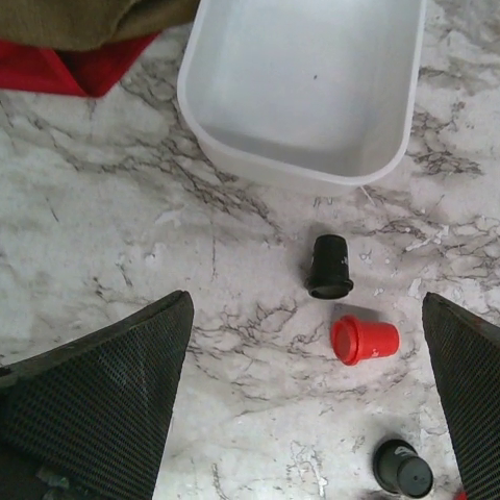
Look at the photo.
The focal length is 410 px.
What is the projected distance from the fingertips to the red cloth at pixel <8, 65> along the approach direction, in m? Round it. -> About 0.20 meters.
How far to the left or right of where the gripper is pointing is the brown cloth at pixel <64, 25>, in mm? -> Left 174 millimeters.
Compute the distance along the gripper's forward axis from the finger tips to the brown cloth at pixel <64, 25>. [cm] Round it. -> About 23 centimeters.
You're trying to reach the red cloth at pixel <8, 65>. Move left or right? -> Left.
